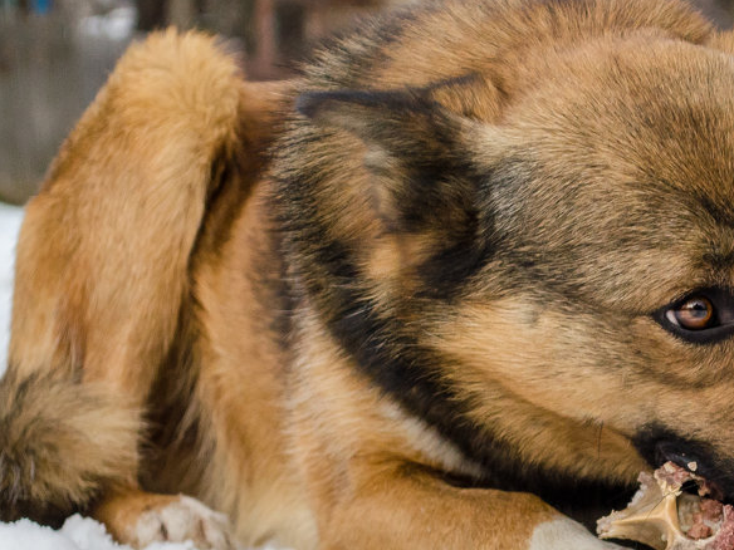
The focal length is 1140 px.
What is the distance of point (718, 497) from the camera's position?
204 centimetres

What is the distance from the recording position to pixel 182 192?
3.24 metres

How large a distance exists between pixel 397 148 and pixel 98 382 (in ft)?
4.42

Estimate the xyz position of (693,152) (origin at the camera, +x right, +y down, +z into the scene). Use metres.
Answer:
(0.62, -0.24, 2.14)

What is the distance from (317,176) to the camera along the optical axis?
2618 millimetres

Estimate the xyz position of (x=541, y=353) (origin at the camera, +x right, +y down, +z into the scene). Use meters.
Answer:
(0.34, 0.15, 2.23)

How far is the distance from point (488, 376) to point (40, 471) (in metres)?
1.23

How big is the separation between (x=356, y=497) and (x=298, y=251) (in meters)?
0.58

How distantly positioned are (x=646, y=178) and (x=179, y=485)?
6.28 feet

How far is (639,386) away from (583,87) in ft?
2.11

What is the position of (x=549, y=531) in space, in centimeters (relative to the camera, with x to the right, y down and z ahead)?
(35, 49, 215)

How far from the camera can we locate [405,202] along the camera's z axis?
2.37m

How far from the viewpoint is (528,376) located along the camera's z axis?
2.26 meters

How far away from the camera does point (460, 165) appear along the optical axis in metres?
2.34

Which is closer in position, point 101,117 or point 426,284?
point 426,284

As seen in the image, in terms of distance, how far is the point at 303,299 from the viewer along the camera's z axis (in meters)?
2.76

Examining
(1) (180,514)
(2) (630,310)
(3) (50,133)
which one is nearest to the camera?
(2) (630,310)

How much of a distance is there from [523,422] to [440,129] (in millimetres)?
633

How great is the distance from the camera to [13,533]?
266cm

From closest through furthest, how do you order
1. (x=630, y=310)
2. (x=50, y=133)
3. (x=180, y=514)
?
(x=630, y=310) < (x=180, y=514) < (x=50, y=133)

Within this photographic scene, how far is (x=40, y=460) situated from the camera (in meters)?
2.95

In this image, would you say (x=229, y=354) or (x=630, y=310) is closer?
(x=630, y=310)

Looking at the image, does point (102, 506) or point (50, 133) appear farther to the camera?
point (50, 133)
